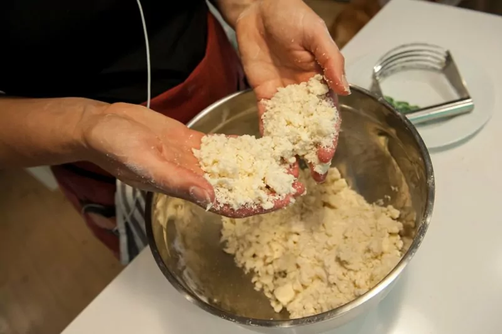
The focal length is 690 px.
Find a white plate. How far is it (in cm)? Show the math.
Pixel: (433, 95)
Endpoints: (346, 66), (491, 113)
Span in the image = √((491 − 346)² + (113 − 66)²) = 152 px
Real span ≈ 18.9 cm
Distance from the camera = focal length × real span / span in the image = 690 × 18.9 / 152 = 85.8 cm
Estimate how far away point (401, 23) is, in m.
0.930
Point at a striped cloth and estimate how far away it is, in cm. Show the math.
Pixel: (130, 221)
Endpoints: (128, 186), (132, 259)
Span in the image = √((132 − 128)² + (259 − 186)²) = 73 px
Real span ≈ 8.8 cm
Distance from the camera = focal length × real span / span in the image = 690 × 8.8 / 73 = 83.2 cm
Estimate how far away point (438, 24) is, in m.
0.917
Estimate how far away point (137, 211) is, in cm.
81.8
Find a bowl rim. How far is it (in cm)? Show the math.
Pixel: (336, 310)
Endpoints: (170, 282), (433, 194)
Span in the image = √((433 − 170)² + (282 − 194)²) = 277 px
Real span ≈ 24.4 cm
Distance from the camera = focal length × real span / span in the image = 690 × 24.4 / 277 = 60.8 cm
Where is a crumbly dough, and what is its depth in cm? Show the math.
Pixel: (317, 247)
Endpoints: (235, 261), (398, 233)
Span in the image = √((398 − 235)² + (261 − 233)²) = 165 px
Real span ≈ 17.4 cm
Distance from the camera = focal length × real span / span in the image = 690 × 17.4 / 165 = 72.8 cm
